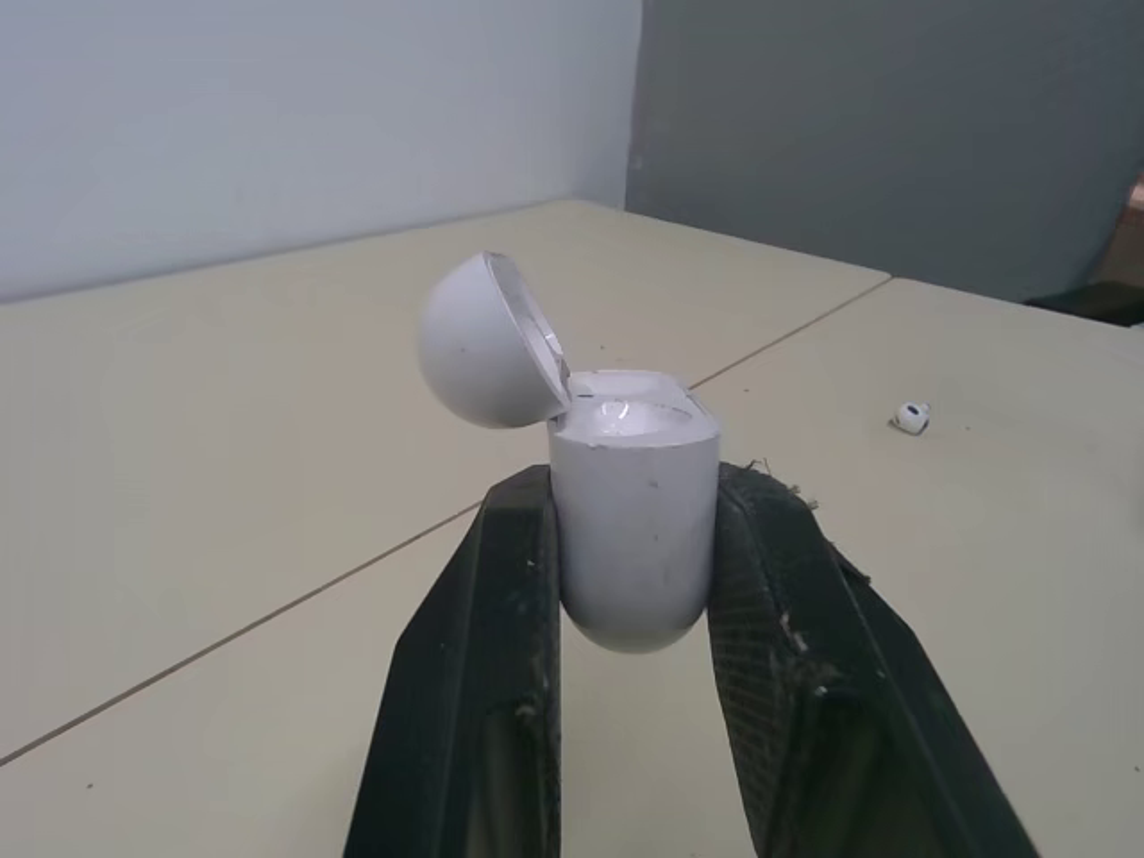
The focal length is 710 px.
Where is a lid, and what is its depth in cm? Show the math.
Location: (494, 367)
Opposite edges: (445, 279), (528, 425)
Size in pixels = √((528 − 445)² + (425 − 279)²) = 168 px
Real size ≈ 1.9 cm
Distance from the camera = focal length × real size / size in pixels = 710 × 1.9 / 168 = 8.0 cm
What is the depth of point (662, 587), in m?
0.078
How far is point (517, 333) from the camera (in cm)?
7.5
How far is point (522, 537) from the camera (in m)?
0.074
